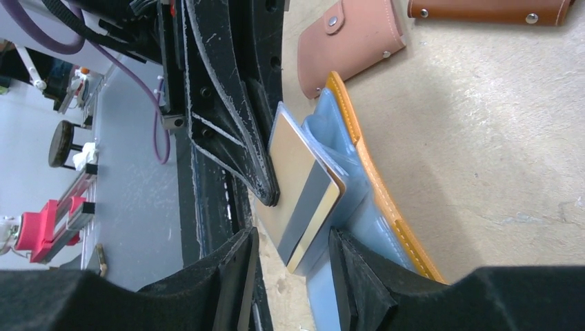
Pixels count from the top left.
From the viewpoint of this shot, is pixel (x=322, y=263) under 100 millimeters away? Write 1 for yes and 0 for no. -> 0
If you measured from the camera, would pixel (x=343, y=76) or pixel (x=135, y=267) be closer? -> pixel (x=343, y=76)
Compare the depth of pixel (x=294, y=283) and pixel (x=246, y=150); which is closer to the camera? -> pixel (x=246, y=150)
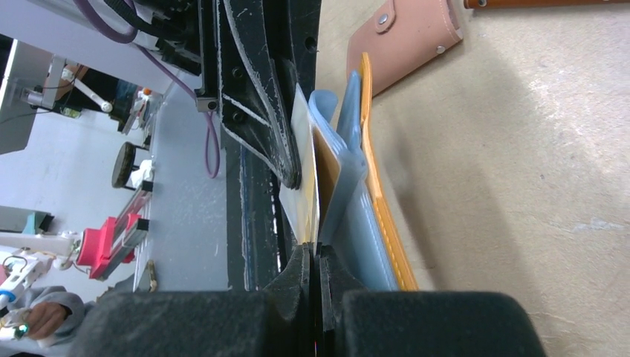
From the viewpoint of this shot, is pixel (x=43, y=175) under 1100 millimeters away? Write 1 for yes and 0 for no. -> 0
If you measured from the camera, would pixel (x=324, y=160) or pixel (x=258, y=190) be closer? -> pixel (x=324, y=160)
Compare the depth of pixel (x=88, y=128) and pixel (x=574, y=166); which is closer to the camera? -> pixel (x=574, y=166)
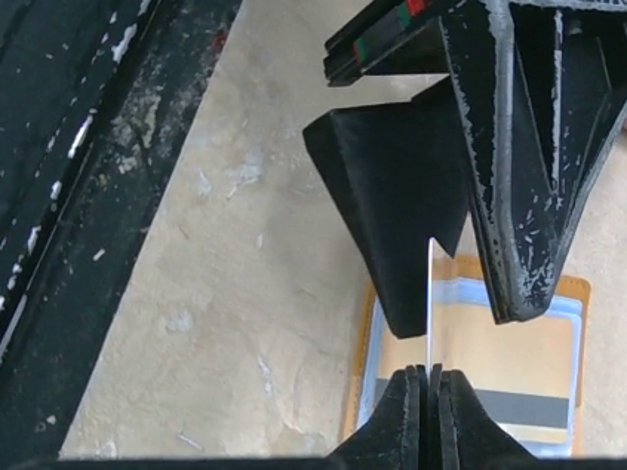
From the viewpoint of this shot, is pixel (x=480, y=340) under 490 millimeters away? Write 1 for yes and 0 for no. -> 1
Compare the depth of pixel (x=162, y=103) and pixel (x=522, y=270); which is closer to the camera? -> pixel (x=522, y=270)
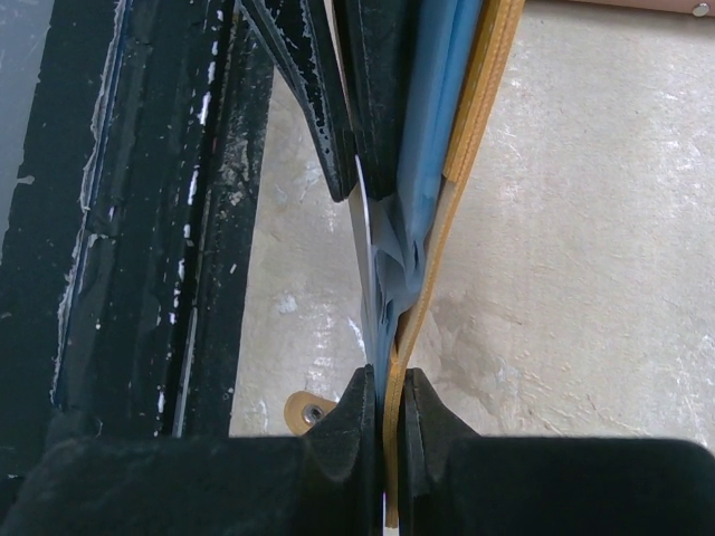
From the viewpoint of this shot, is pixel (x=627, y=60) under 130 millimeters away? Write 1 for yes and 0 for no. -> 0
Compare the depth of pixel (x=69, y=27) and pixel (x=685, y=308); which is closer to the camera? -> pixel (x=685, y=308)
